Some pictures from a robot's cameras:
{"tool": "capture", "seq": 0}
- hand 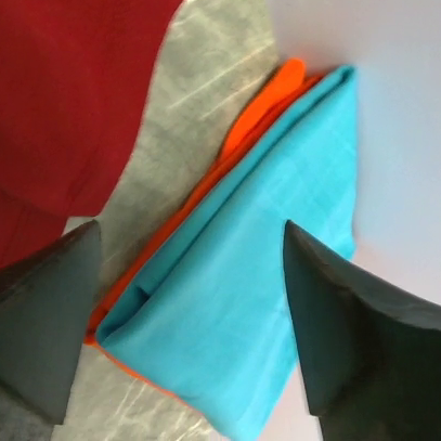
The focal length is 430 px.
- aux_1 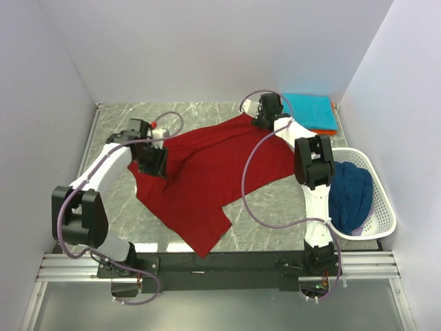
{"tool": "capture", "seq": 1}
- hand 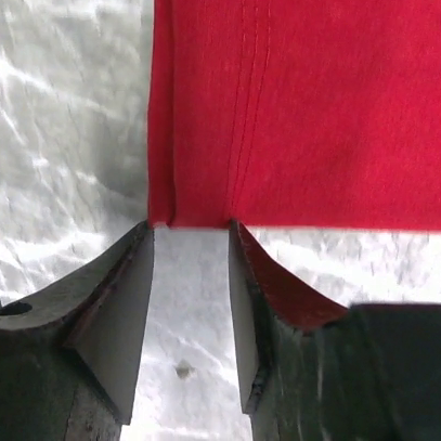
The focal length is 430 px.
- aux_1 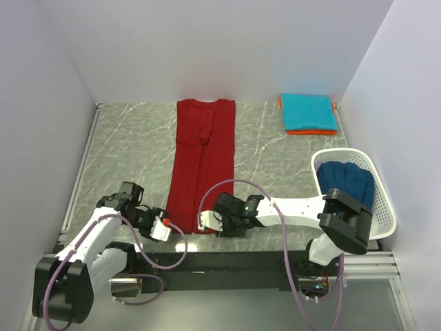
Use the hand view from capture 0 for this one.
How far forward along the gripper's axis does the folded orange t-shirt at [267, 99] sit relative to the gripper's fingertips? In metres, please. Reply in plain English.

Something like 0.119 m.

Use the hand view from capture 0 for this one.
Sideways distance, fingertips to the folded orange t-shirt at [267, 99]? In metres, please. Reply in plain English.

0.042 m right, approximately.

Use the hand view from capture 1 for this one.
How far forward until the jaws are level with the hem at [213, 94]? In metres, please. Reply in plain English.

0.018 m.

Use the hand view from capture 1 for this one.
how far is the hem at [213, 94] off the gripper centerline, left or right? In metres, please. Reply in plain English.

Roughly 0.007 m right.

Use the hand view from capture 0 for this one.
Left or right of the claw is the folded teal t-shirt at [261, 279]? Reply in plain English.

Pretty sure it's right.

